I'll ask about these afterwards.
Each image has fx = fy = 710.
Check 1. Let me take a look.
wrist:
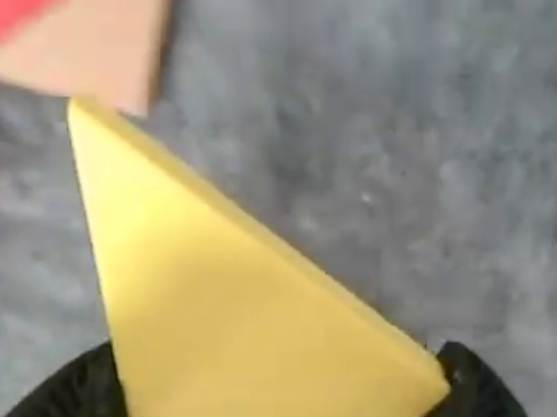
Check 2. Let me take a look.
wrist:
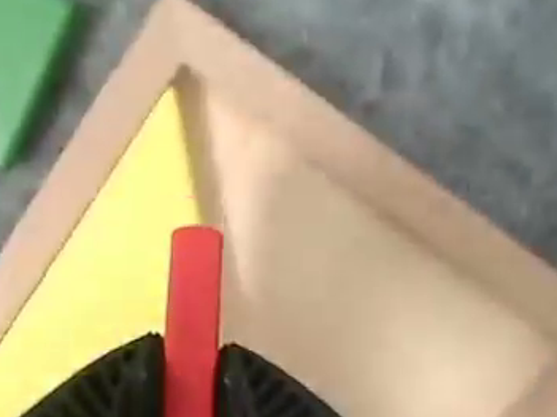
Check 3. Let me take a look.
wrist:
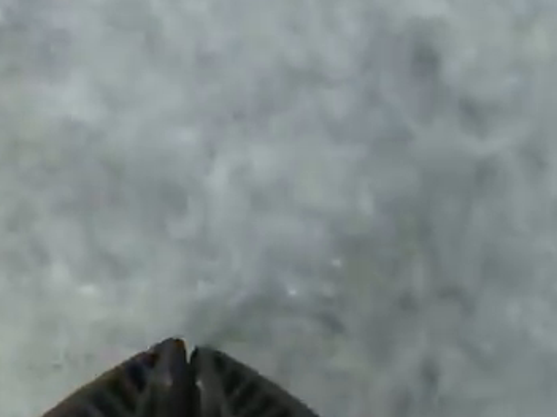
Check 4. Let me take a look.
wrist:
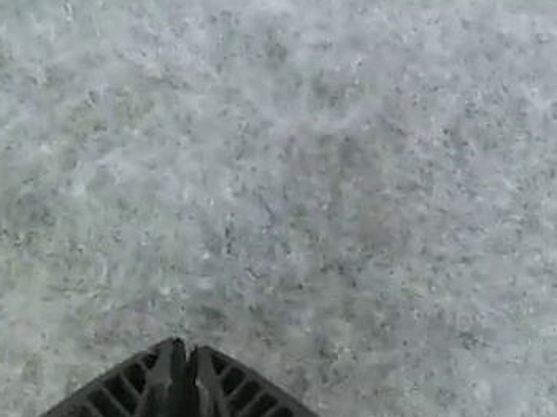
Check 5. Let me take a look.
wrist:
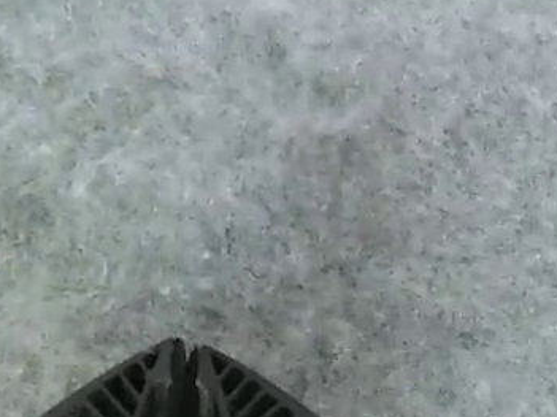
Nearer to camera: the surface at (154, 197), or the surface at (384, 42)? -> surface at (154, 197)
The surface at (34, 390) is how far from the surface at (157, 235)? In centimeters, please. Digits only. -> 4.1
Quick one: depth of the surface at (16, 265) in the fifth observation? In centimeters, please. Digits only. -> 14.5
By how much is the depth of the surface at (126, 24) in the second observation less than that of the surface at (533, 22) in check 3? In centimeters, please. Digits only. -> 4.3
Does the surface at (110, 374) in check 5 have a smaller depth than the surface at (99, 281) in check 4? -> yes
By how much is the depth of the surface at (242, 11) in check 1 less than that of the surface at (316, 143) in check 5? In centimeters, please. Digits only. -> 3.8
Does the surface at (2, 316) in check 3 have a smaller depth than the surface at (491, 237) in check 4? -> yes
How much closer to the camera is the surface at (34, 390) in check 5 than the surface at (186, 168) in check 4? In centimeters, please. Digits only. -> 2.5
